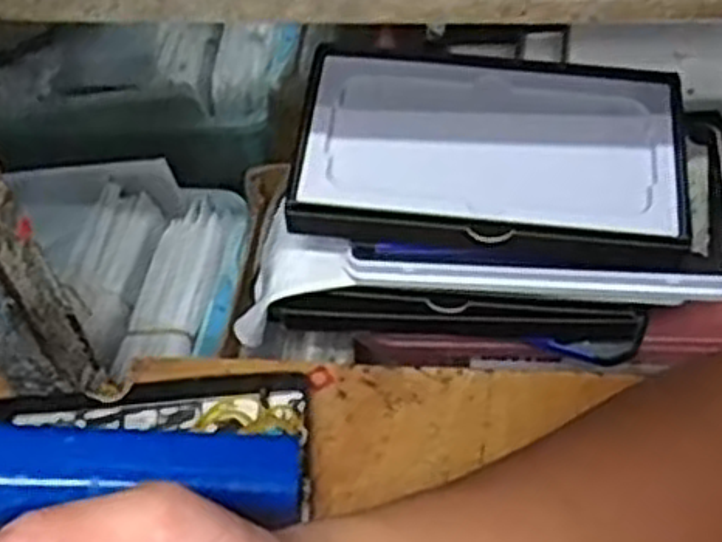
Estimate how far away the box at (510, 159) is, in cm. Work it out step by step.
Edges: (300, 138), (686, 167)
Real span: about 18.1 cm
Span in pixels = sqrt((686 - 300)^2 + (167 - 138)^2) = 387 px
Focal length: about 980 px
Distance from the camera = focal length * real span / span in pixels = 980 * 18.1 / 387 = 45.8 cm
